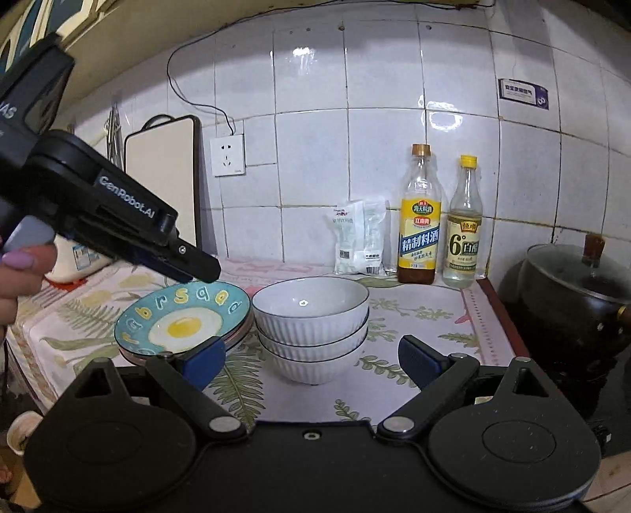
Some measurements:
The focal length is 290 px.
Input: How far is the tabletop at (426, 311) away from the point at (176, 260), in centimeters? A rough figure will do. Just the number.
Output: 42
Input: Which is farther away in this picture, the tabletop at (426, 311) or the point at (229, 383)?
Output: tabletop at (426, 311)
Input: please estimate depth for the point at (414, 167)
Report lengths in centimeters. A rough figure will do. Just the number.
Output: 49
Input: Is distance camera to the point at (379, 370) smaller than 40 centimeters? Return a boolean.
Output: true
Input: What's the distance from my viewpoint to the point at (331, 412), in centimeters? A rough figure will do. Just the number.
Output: 29
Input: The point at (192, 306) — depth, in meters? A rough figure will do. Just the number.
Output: 0.45
